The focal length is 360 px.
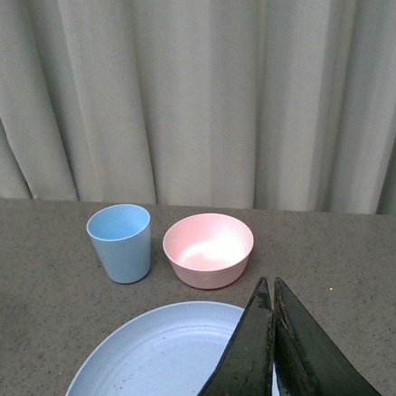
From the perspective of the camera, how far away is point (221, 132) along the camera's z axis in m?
0.545

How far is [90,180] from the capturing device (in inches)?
25.59

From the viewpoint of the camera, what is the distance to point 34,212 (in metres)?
0.647

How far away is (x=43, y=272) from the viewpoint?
51.3 cm

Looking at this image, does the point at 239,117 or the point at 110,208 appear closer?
the point at 110,208

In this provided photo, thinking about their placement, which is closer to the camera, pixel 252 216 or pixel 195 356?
pixel 195 356

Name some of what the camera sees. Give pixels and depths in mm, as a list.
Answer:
- blue plate [151,369]: 366 mm

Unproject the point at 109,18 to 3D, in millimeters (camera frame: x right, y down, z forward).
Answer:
(-112, -231, 478)

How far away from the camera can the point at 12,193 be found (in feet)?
2.234

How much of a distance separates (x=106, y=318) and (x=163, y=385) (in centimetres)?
12.0

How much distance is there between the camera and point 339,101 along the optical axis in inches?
21.37

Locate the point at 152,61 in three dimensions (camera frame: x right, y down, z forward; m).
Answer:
(-0.064, -0.194, 0.522)

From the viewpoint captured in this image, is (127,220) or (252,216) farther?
(252,216)

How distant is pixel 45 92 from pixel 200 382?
1.529ft

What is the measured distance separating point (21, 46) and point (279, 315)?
559 millimetres

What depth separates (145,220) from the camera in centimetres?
47.6

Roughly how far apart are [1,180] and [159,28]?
15.55 inches

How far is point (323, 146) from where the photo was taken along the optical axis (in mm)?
559
